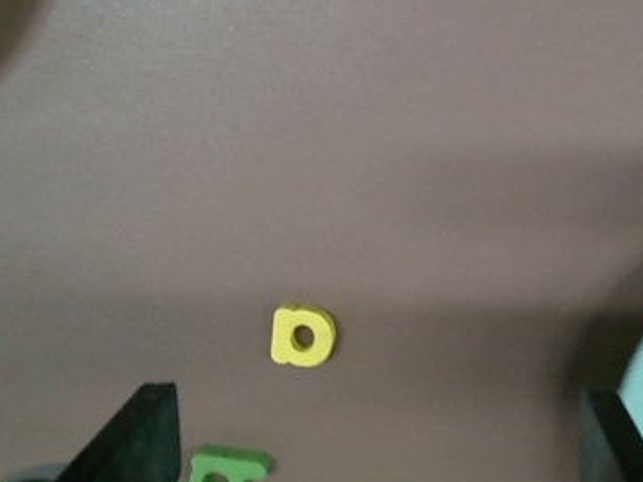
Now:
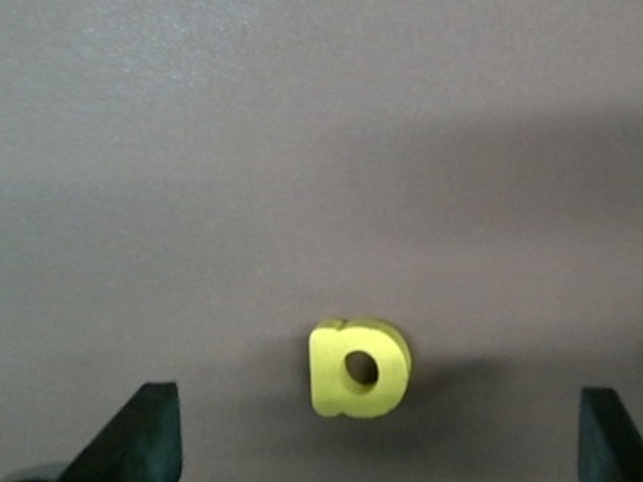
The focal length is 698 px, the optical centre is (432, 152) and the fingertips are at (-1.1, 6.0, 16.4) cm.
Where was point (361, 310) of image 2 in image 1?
[310, 299]
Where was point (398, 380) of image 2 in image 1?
[326, 345]
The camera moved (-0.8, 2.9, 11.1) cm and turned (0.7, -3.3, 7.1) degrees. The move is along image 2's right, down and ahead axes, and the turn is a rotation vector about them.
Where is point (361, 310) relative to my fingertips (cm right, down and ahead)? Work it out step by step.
In image 1: (310, 299)
Lens distortion: small
Without the rotation = (310, 299) rotated by (-0.7, 3.3, -7.1) degrees = (370, 318)
Parallax in x = 370 - 361 = 9 px, too small to triangulate
Depth by eye ≈ 18.3 cm
Right of the camera = (x - centre x) * depth / focal length = (361 - 432) * 18.3 / 698 = -1.9 cm
Down from the camera = (y - centre y) * depth / focal length = (310 - 152) * 18.3 / 698 = 4.1 cm
Offset = (right, down, depth) - fingertips = (-1.9, 4.1, 18.3) - (-1.1, 6.0, 16.4) = (-0.8, -1.9, 1.9) cm
Between the fingers? no
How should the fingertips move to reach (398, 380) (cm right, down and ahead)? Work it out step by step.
In image 1: (326, 345)
Lens distortion: small
Without the rotation = (326, 345) rotated by (-0.7, 3.3, -7.1) degrees = (391, 362)
Parallax in y = 362 - 380 = -18 px
Pixels from centre = 362 - 152 = 210 px
Depth = (focal length * move down - pixels from centre * move ahead) / parallax = (698 * 2.9 - 210 * 11.1) / (-18) = (2024.2 - 2331) / (-18) = -306.8 / (-18) = 17.0 cm
Right of the camera = (x - centre x) * depth / focal length = (398 - 432) * 17.0 / 698 = -0.8 cm
Down from the camera = (y - centre y) * depth / focal length = (380 - 152) * 17.0 / 698 = 5.6 cm
Offset = (right, down, depth) - fingertips = (-0.8, 5.6, 17.0) - (-1.1, 6.0, 16.4) = (0.3, -0.4, 0.6) cm
Between the fingers? maybe
